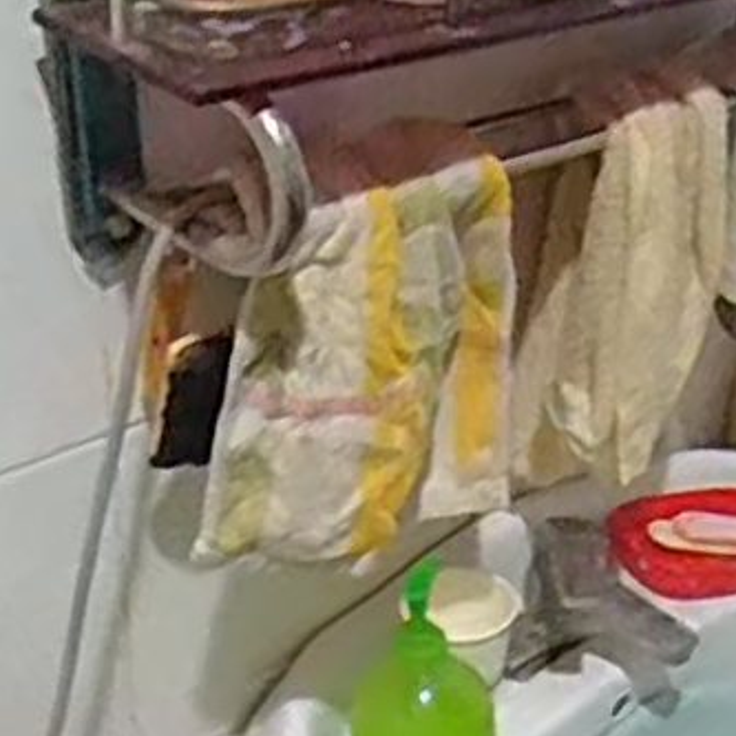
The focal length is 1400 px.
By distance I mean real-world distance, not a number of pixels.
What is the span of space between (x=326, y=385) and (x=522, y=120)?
0.251 meters

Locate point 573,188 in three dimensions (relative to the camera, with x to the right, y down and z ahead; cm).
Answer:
(12.1, -10.5, 82.4)

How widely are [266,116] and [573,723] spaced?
0.532 m

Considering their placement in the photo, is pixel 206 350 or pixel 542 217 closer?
pixel 206 350

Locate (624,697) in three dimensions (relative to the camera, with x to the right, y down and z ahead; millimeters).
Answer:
(175, 226, 939)

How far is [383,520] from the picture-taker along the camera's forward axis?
692 mm

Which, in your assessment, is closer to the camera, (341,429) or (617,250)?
(341,429)

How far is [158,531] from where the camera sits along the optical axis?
768 mm

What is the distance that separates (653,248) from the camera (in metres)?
0.782

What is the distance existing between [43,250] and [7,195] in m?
0.031

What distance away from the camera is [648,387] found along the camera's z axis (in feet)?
2.694

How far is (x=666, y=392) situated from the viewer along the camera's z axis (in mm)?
847

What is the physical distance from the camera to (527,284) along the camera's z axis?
897 mm

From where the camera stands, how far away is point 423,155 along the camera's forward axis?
0.699 meters

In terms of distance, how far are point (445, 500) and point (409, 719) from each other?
127mm

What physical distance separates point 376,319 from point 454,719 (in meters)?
0.273

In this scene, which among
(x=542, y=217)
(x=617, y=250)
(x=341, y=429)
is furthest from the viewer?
(x=542, y=217)

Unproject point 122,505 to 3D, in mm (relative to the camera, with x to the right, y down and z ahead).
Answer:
(-130, 74, 755)

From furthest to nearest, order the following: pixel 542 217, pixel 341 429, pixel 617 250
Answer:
1. pixel 542 217
2. pixel 617 250
3. pixel 341 429

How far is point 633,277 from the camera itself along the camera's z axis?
0.782m

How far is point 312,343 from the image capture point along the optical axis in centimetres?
65.9

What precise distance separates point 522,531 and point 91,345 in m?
0.382

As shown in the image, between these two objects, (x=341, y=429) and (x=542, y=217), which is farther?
(x=542, y=217)
